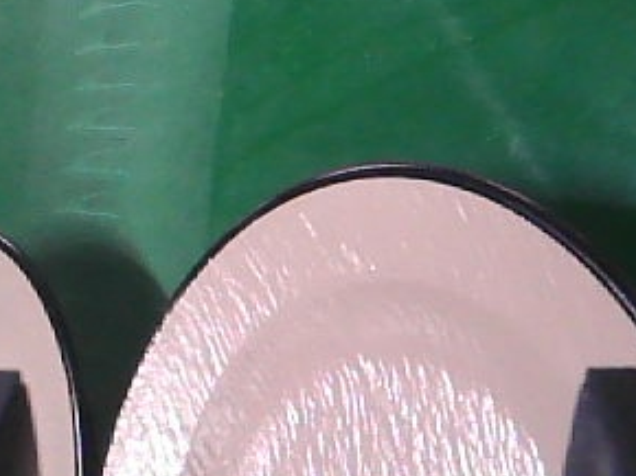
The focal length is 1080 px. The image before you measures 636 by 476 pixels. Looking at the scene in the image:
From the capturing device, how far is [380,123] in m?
0.36

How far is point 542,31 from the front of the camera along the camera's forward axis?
0.32 meters

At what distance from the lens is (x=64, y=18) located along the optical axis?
1.727 feet

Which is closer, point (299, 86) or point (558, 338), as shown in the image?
point (558, 338)

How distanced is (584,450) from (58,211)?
0.41m

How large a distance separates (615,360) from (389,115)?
0.432 feet

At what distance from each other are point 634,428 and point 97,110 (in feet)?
1.35

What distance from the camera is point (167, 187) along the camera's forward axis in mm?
437

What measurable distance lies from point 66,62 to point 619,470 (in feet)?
1.49

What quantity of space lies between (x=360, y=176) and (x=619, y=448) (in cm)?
20.6

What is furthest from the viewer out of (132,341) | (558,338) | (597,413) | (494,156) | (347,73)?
(132,341)

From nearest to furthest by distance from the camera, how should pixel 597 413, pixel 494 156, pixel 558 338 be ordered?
pixel 597 413, pixel 558 338, pixel 494 156

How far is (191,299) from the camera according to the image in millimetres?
349

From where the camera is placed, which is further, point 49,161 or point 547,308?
point 49,161

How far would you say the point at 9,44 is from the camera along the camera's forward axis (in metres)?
0.56

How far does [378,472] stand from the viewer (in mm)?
305

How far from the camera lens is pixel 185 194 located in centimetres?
42.9

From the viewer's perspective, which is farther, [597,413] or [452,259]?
[452,259]

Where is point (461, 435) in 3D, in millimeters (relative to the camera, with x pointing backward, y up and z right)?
(-286, -51, 37)

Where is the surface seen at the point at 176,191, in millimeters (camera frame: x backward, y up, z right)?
(-433, 19, -57)

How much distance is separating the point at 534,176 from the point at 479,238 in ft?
0.16

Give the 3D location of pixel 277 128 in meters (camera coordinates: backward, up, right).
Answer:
(-0.396, 0.040, -0.015)

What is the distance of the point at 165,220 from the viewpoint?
43.4 centimetres
